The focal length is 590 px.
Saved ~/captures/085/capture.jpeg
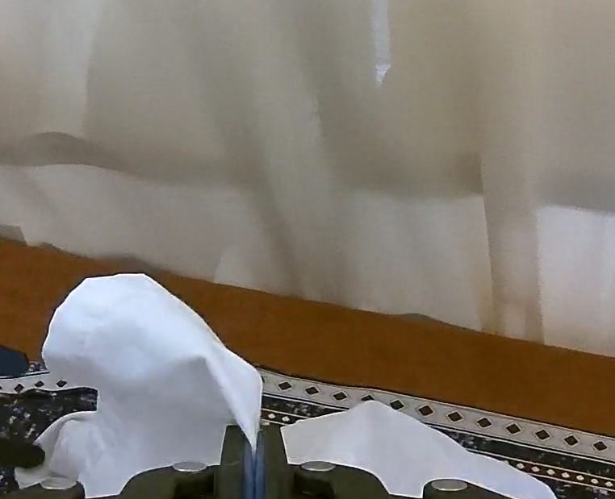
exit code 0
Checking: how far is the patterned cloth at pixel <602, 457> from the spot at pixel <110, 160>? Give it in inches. roughly 19.9 inches
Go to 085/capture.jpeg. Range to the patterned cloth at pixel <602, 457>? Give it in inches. roughly 14.8 inches
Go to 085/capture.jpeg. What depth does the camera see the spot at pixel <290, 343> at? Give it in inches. roughly 20.3 inches
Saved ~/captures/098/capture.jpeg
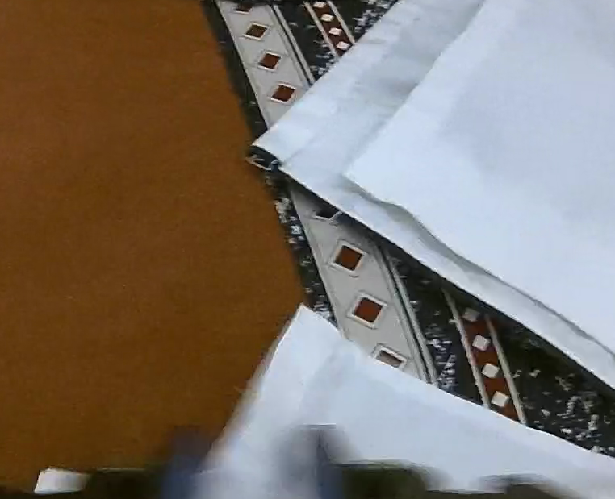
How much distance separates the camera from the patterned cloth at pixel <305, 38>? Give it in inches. roughly 10.9 inches
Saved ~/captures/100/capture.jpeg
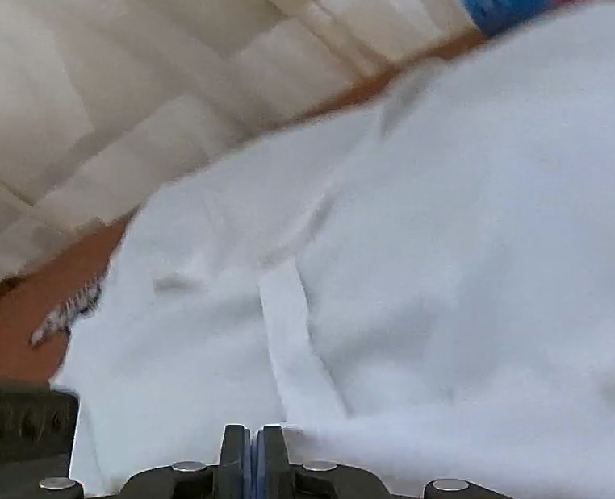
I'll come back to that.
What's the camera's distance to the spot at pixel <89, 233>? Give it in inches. roughly 42.3 inches
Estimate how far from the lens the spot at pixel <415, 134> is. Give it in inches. roughly 19.9 inches
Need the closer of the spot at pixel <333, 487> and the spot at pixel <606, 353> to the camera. the spot at pixel <333, 487>
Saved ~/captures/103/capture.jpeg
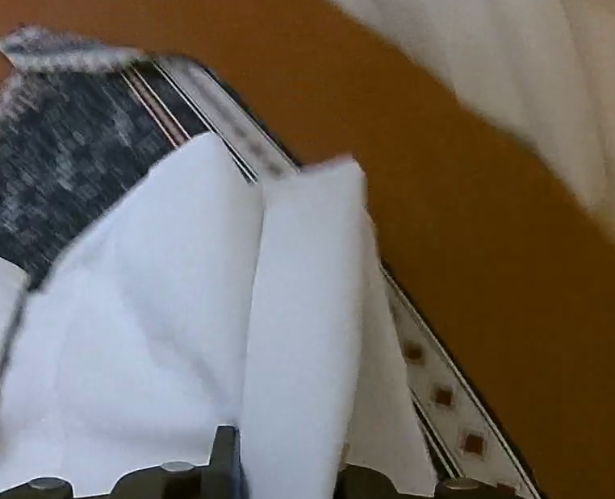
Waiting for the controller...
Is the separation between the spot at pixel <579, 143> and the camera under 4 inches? no
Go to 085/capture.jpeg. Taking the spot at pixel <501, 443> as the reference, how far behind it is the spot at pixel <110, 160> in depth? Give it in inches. roughly 6.6 inches
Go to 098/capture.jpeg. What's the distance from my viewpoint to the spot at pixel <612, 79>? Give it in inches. roughly 9.0 inches
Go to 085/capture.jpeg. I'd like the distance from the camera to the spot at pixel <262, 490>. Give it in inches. roughly 3.8 inches
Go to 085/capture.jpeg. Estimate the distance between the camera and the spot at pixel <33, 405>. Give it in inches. roughly 18.2 inches
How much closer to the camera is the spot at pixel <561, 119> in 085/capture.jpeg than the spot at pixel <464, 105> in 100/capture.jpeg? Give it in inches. 3.4 inches
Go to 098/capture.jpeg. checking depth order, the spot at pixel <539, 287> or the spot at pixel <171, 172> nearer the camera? the spot at pixel <539, 287>
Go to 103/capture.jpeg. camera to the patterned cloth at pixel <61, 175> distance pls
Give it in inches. roughly 15.2 inches
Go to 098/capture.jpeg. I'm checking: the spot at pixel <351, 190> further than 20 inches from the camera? no
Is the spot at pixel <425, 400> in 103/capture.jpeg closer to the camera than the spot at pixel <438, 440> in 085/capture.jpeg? yes
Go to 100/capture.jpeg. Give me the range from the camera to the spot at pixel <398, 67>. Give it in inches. roughly 28.9 inches
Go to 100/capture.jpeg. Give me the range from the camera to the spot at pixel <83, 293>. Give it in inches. roughly 32.9 inches
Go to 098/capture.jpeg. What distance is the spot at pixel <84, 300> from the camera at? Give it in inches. roughly 9.4 inches
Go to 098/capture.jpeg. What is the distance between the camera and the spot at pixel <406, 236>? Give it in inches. roughly 8.4 inches
